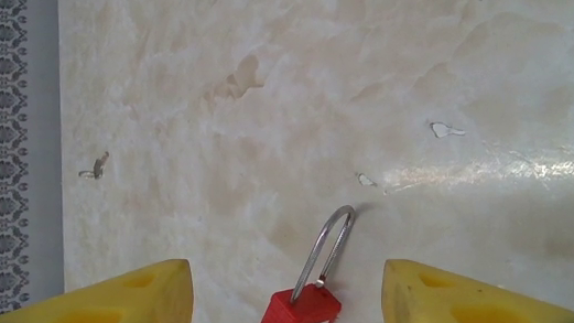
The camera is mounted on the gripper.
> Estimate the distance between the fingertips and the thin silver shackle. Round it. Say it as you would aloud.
Six inches.
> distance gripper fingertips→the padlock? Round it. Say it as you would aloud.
Six inches.
